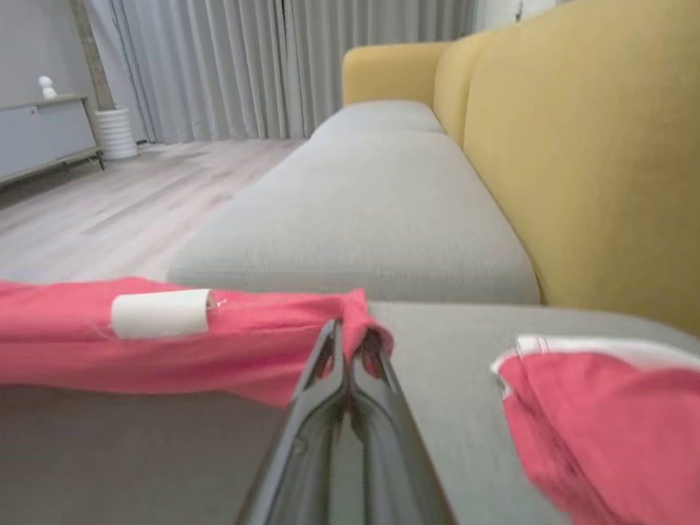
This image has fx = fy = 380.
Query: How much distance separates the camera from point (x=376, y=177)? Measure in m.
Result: roughly 0.810 meters
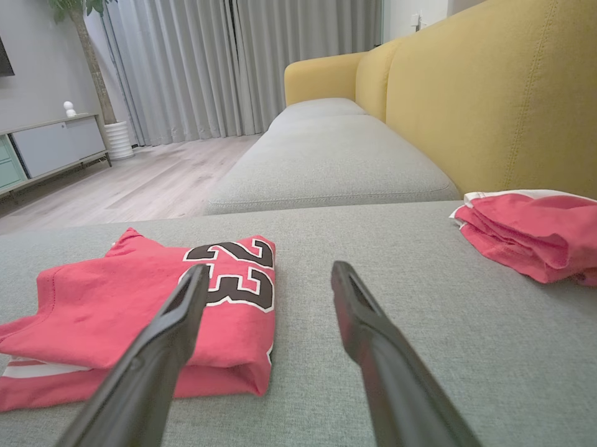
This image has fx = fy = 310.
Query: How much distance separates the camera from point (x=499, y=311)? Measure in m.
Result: roughly 0.243 meters
